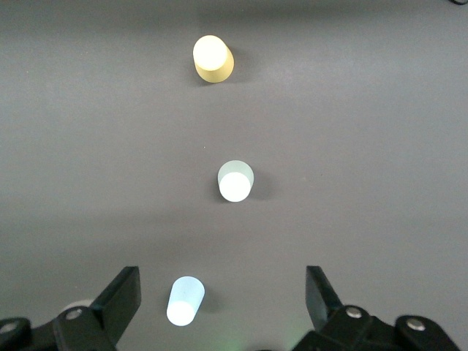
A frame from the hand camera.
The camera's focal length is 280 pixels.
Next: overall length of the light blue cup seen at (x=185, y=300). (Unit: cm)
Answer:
10.7 centimeters
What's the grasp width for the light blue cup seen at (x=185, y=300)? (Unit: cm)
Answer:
6.7 centimeters
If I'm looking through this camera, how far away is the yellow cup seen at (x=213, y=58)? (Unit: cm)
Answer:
47.4 centimeters
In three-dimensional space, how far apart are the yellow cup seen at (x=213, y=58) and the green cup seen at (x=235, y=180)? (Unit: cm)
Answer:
21.3 centimeters
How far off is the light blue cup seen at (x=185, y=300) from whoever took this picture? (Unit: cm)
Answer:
57.8 centimeters
